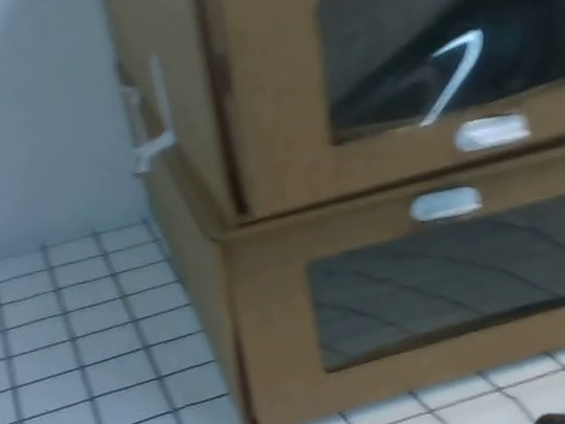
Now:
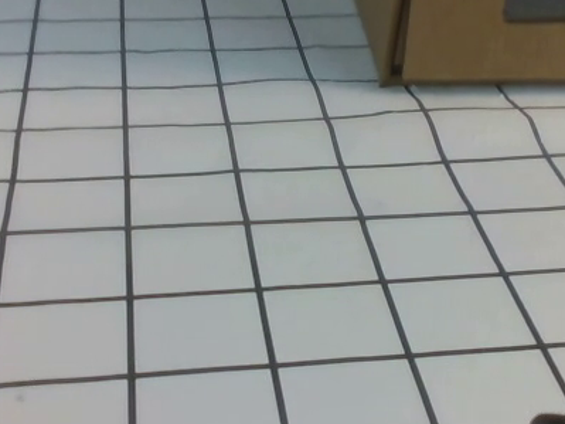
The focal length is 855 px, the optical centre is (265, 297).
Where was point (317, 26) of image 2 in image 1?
[184, 382]
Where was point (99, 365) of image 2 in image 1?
out of view
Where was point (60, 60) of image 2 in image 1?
out of view
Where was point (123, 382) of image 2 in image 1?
out of view
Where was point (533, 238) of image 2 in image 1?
out of view
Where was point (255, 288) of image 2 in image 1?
out of view
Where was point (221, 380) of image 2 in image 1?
out of view
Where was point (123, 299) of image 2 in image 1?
out of view
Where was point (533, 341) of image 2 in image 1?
out of view
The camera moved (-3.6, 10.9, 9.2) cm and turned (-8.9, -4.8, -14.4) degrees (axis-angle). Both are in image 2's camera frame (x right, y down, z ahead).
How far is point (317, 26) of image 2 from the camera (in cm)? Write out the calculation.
Same point in image 1: (184, 382)
Lens distortion: small
Corrected for the turn = (184, 382) rotated by (8.9, 4.8, 14.4) degrees = (253, 236)
Parallax in y = 236 − 26 = 210 px
Pixels from centre = 236 − 297 = -61 px
Depth = (focal length × move down − pixels from centre × move ahead) ÷ parallax = (855 × 10.9 − (-61) × 9.2) ÷ 210 = (9319.5 − (-561.2)) ÷ 210 = 9880.7 ÷ 210 = 47.1 cm
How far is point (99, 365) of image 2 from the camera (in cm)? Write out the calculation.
Same point in image 1: out of view, so can't triangulate
Depth by eye ≈ 28.1 cm
